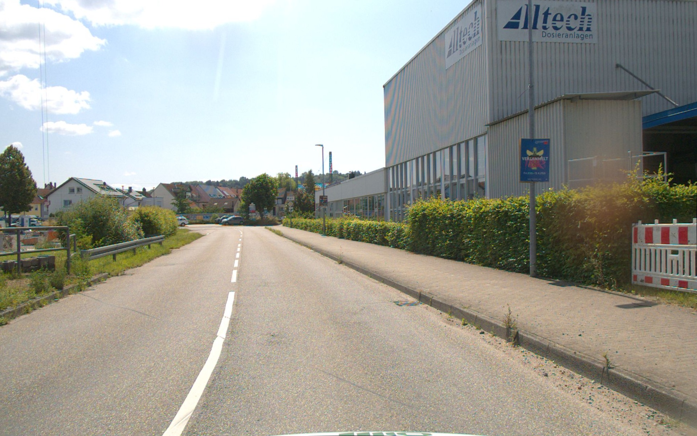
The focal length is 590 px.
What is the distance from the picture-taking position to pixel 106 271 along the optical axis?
660 inches

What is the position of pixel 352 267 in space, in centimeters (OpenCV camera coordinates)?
(-6, 156, 1808)

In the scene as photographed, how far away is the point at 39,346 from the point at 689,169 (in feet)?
146

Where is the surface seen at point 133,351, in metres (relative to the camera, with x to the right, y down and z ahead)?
(-2.63, 1.55, 6.99)

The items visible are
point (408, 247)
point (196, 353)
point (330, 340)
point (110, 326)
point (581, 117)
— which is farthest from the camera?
point (408, 247)

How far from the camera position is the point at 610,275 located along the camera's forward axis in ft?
33.8

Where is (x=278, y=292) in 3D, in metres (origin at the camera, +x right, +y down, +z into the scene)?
(-1.54, 1.53, 12.00)

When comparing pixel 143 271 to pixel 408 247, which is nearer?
pixel 143 271

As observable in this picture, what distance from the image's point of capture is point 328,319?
880 centimetres

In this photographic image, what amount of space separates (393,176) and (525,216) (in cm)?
2305

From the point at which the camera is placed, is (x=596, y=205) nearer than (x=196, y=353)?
No

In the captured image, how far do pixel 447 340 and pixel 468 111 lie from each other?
17.7m

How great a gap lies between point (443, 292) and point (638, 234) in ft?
11.3

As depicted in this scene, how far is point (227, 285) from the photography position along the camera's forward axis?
13.4m

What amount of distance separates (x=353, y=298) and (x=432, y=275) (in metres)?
2.79

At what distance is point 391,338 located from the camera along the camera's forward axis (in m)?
7.57

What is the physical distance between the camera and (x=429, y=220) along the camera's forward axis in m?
19.9

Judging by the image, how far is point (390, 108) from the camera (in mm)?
36361

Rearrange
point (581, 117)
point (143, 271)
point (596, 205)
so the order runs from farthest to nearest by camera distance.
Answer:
point (143, 271), point (581, 117), point (596, 205)

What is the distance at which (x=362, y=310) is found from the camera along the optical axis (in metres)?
9.81

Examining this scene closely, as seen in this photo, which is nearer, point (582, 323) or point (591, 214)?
point (582, 323)

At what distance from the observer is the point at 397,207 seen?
116 feet

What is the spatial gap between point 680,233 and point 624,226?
1244mm
